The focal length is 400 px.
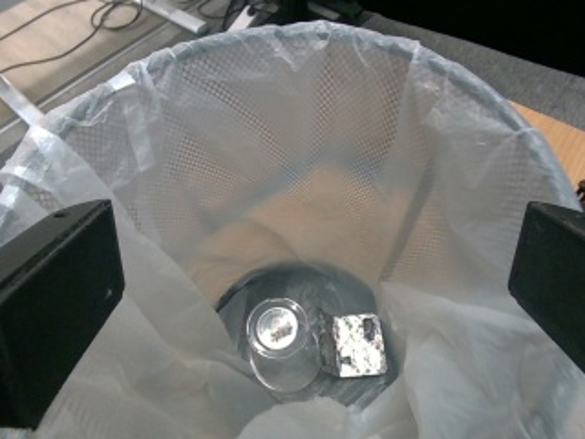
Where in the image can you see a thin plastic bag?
(452,364)

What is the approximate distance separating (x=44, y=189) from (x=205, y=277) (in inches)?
7.39

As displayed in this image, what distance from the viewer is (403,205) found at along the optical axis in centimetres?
27.3

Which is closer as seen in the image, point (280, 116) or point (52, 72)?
point (280, 116)

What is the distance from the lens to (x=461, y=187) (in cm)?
19.6

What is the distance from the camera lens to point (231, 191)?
0.299m

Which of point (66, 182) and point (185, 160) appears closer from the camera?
point (66, 182)

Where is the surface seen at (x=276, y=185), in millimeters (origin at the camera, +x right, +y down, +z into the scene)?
(-12, -26, 309)

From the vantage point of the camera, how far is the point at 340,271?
39.7 cm

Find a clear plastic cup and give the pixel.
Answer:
(278, 344)

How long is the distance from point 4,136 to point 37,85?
26.9 centimetres

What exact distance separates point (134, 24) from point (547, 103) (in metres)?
1.675

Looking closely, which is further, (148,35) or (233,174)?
(148,35)

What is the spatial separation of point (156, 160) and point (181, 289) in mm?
90

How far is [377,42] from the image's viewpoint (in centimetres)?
20.3

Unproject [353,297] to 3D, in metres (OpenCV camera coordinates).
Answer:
(0.061, 0.078, 0.397)

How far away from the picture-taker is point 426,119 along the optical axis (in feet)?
0.658

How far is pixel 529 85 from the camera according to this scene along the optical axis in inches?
54.61

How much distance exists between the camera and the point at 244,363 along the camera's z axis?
1.189 ft
